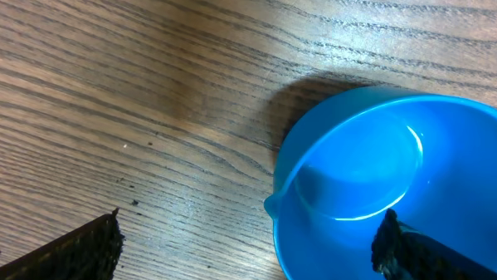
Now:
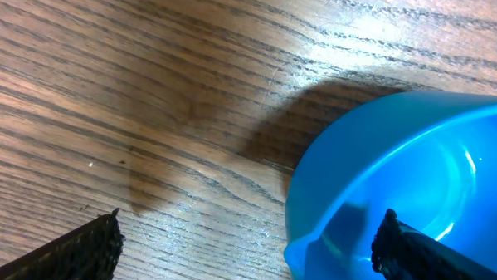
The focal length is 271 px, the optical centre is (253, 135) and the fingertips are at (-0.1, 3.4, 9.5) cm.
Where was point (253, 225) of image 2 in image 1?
[253, 194]
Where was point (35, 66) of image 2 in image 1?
[84, 70]
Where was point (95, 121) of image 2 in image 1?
[129, 112]
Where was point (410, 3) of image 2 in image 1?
[372, 19]
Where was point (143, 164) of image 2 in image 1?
[166, 145]
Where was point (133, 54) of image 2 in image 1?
[159, 60]
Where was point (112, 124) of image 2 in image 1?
[142, 114]
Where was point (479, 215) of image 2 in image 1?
[428, 183]
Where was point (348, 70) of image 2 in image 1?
[325, 71]
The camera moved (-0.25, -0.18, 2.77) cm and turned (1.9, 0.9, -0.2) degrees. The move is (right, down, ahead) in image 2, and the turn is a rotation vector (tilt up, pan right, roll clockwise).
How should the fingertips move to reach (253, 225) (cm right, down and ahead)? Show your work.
Match in image 1: (253, 194)
Lens distortion: small
With the camera's turn undone = (253, 194) rotated by (-1.9, -0.9, 0.2) degrees = (249, 203)
Disparity in y = 203 − 225 = -22 px
Pixels from centre = 203 − 135 = 68 px
Depth = (focal length × move down − pixels from centre × move ahead) ÷ disparity = (271 × (-0.18) − 68 × 2.77) ÷ (-22) = (-48.78 − 188.36) ÷ (-22) = -237.14 ÷ (-22) = 10.8 cm
Right of the camera = (x − centre x) × depth ÷ focal length = (253 − 253) × 10.8 ÷ 271 = 0.0 cm
Down from the camera = (y − centre y) × depth ÷ focal length = (225 − 135) × 10.8 ÷ 271 = 3.6 cm
From the fingertips = (right, down, depth) − fingertips = (0.0, 3.6, 10.8) − (-0.1, 3.4, 9.5) = (0.1, 0.2, 1.3) cm
Between the fingers? maybe
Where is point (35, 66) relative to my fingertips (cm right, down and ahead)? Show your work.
Match in image 1: (84, 70)
Lens distortion: small
With the camera's turn undone = (84, 70) rotated by (-1.9, -0.9, 0.2) degrees = (80, 78)
Disparity in x = 80 − 35 = 45 px
Pixels from centre = 80 − 253 = -173 px
Depth = (focal length × move right − pixels from centre × move ahead) ÷ disparity = (271 × (-0.25) − (-173) × 2.77) ÷ 45 = (-67.75 − (-479.21)) ÷ 45 = 411.46 ÷ 45 = 9.1 cm
Right of the camera ≈ -7.5 cm
Down from the camera ≈ -2.3 cm
From the fingertips = (right, down, depth) − fingertips = (-7.5, -2.3, 9.1) − (-0.1, 3.4, 9.5) = (-7.4, -5.7, -0.4) cm
Between the fingers? no
